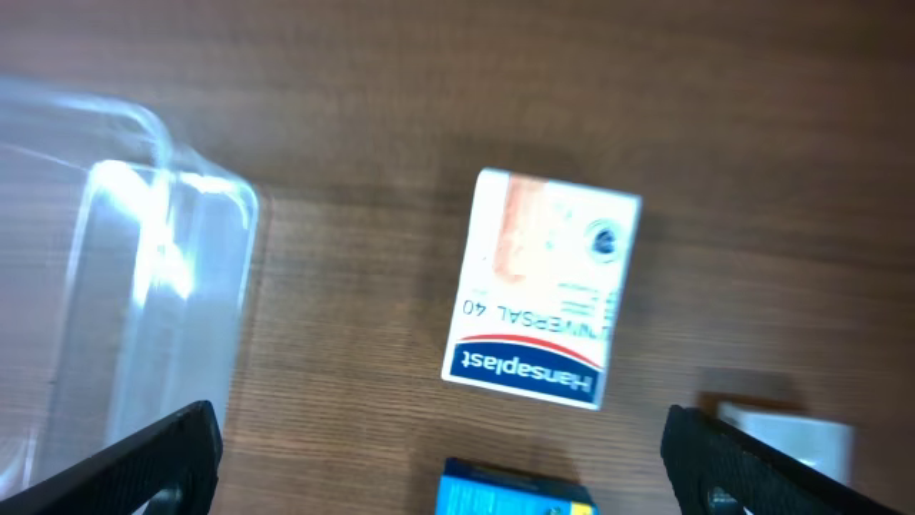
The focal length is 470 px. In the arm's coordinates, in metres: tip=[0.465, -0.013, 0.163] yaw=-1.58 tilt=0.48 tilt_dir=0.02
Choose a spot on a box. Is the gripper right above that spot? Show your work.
Box: at (551, 233)
Spot straight below the gripper: (458, 340)
Offset right in the image: about 0.045 m
Offset up in the image: about 0.052 m
Image right, in the arm's axes = (cos(yaw), sin(yaw)) = (cos(-1.58), sin(-1.58)) = (-0.009, -1.000)
Image up, in the arm's axes = (-sin(yaw), cos(yaw)) = (1.000, -0.009)
Move = offset right * image right + offset up * image up = 0.045 * (-0.009, -1.000) + 0.052 * (1.000, -0.009) = (0.052, -0.045) m
New position = tip + move = (0.465, -0.013) + (0.052, -0.045) = (0.517, -0.058) m
Length of the move = sqrt(0.052^2 + (-0.045)^2) = 0.069 m
Lined up (within 0.02 m)? 0.069 >= 0.02, so no
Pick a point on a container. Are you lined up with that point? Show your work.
Container: at (129, 216)
Spot straight below the gripper: (458, 340)
Offset right in the image: about -0.200 m
Offset up in the image: about 0.067 m
Image right, in the arm's axes = (cos(yaw), sin(yaw)) = (cos(-1.58), sin(-1.58)) = (-0.009, -1.000)
Image up, in the arm's axes = (-sin(yaw), cos(yaw)) = (1.000, -0.009)
Move = offset right * image right + offset up * image up = -0.200 * (-0.009, -1.000) + 0.067 * (1.000, -0.009) = (0.069, 0.199) m
New position = tip + move = (0.465, -0.013) + (0.069, 0.199) = (0.534, 0.186) m
Length of the move = sqrt(0.069^2 + 0.199^2) = 0.211 m
Lined up (within 0.02 m)? 0.211 >= 0.02, so no
